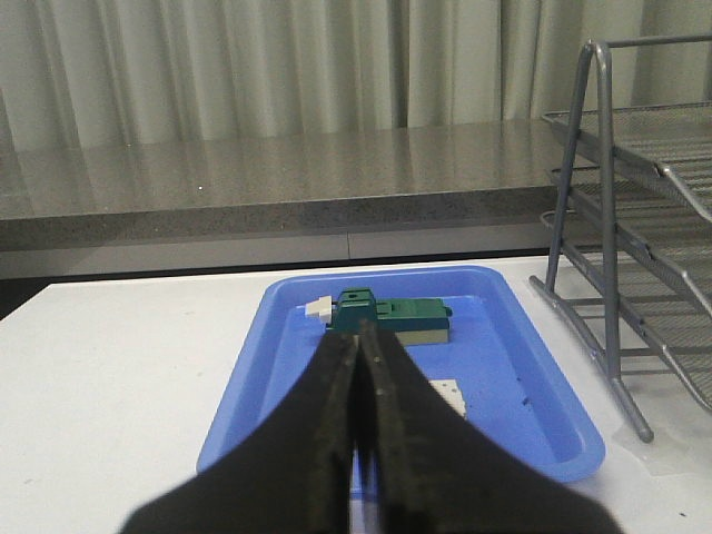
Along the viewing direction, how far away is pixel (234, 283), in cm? 71.3 cm.
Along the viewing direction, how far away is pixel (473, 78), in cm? 123.9 cm.
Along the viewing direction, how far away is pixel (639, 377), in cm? 46.3 cm.
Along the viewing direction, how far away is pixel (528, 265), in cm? 69.8 cm.
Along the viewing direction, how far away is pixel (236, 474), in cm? 6.5 cm.
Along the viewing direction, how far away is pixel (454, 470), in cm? 6.5 cm.
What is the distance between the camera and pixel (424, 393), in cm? 8.6 cm.
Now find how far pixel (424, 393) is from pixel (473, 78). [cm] 124.5 cm.
